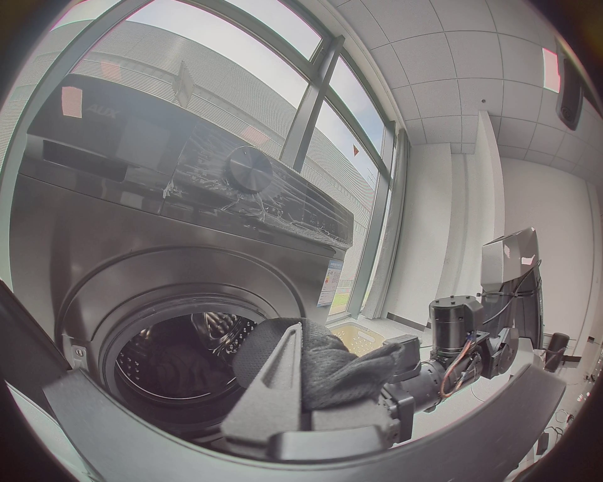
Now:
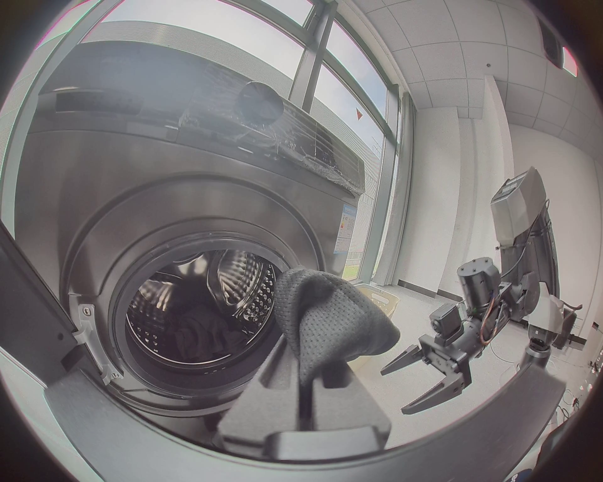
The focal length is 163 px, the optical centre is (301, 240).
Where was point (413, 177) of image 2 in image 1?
[404, 211]
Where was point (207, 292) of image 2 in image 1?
[191, 326]
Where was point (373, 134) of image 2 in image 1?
[368, 166]
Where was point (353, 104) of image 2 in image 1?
[350, 140]
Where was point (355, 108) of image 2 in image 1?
[353, 144]
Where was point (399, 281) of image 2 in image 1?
[389, 314]
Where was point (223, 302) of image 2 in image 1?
[206, 337]
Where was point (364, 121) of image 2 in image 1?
[360, 157]
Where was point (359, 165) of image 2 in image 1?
[348, 220]
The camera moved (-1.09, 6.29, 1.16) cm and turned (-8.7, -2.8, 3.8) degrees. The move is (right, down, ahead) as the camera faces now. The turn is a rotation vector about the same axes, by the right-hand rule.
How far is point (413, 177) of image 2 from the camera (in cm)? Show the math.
Same point in image 1: (404, 211)
Lens distortion: too large to triangulate
Depth by eye ≈ 194.3 cm
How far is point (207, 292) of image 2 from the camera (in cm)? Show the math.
Same point in image 1: (191, 326)
Lens distortion: too large to triangulate
Depth by eye ≈ 45.6 cm
